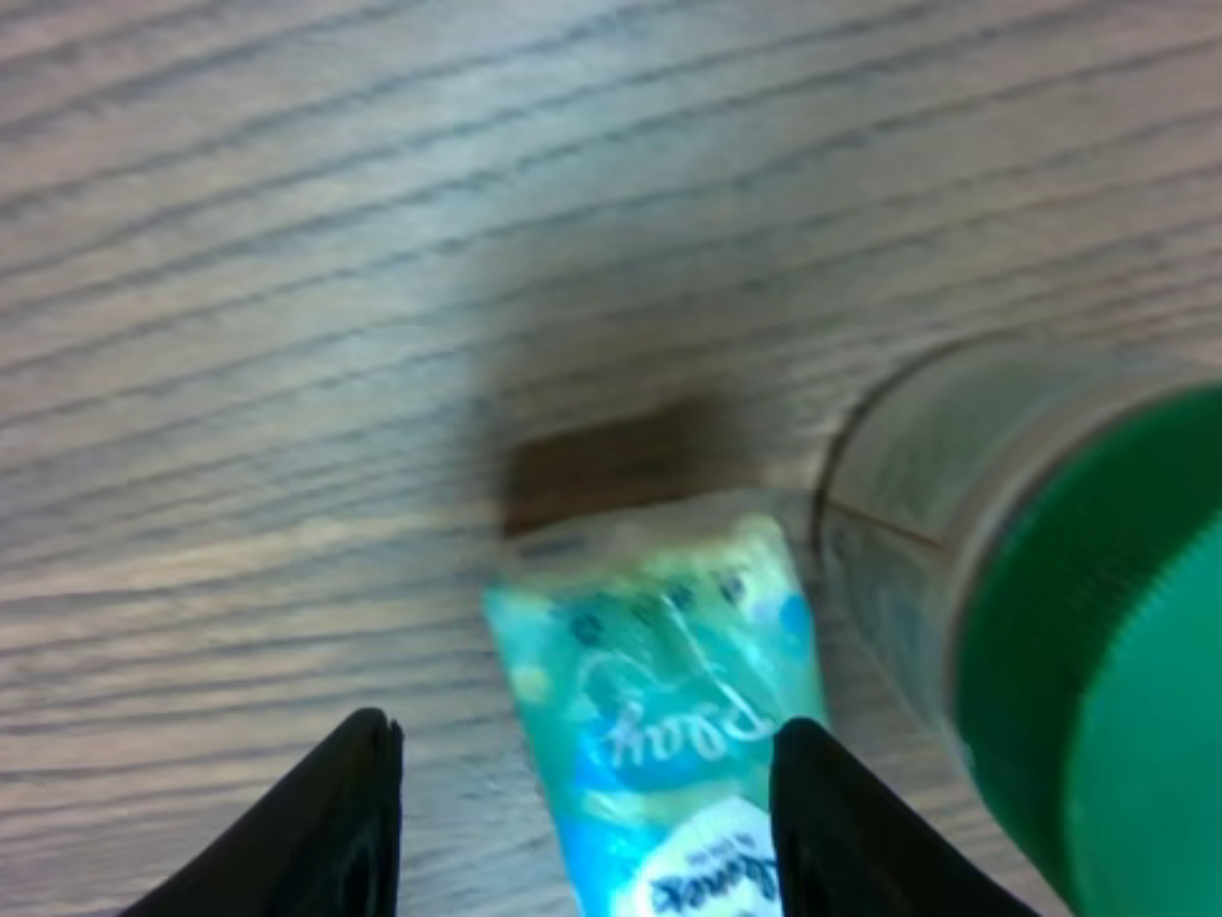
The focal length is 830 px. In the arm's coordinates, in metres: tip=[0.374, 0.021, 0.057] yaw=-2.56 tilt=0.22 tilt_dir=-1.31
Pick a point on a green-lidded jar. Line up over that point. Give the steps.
Green-lidded jar: pixel (1177, 612)
Spot straight below the gripper: (599, 680)
Offset right in the picture ~ 0.051 m
Offset up in the picture ~ 0.024 m
Picture right, in the arm's axes = (cos(yaw), sin(yaw)) = (cos(-2.56), sin(-2.56)) = (-0.836, -0.549)
Picture up, in the arm's axes = (-sin(yaw), cos(yaw)) = (0.549, -0.836)
Move = offset right * picture right + offset up * picture up = 0.051 * (-0.836, -0.549) + 0.024 * (0.549, -0.836) = (-0.029, -0.048) m
Target = tip + move = (0.374, 0.021) + (-0.029, -0.048) = (0.345, -0.027) m
Length of the move = sqrt((-0.029)**2 + (-0.048)**2) = 0.056 m
Lined up to begin with (within 0.02 m)? 0.056 >= 0.02, so no
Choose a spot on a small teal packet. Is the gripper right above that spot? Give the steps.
Small teal packet: pixel (655, 689)
Spot straight below the gripper: (599, 680)
Offset right in the picture ~ 0.007 m
Offset up in the picture ~ -0.001 m
Picture right, in the arm's axes = (cos(yaw), sin(yaw)) = (cos(-2.56), sin(-2.56)) = (-0.836, -0.549)
Picture up, in the arm's axes = (-sin(yaw), cos(yaw)) = (0.549, -0.836)
Move = offset right * picture right + offset up * picture up = 0.007 * (-0.836, -0.549) + (-0.001) * (0.549, -0.836) = (-0.006, -0.003) m
Target = tip + move = (0.374, 0.021) + (-0.006, -0.003) = (0.368, 0.018) m
Length of the move = sqrt((-0.006)**2 + (-0.003)**2) = 0.007 m
Lined up (within 0.02 m)? 0.007 < 0.02, so yes
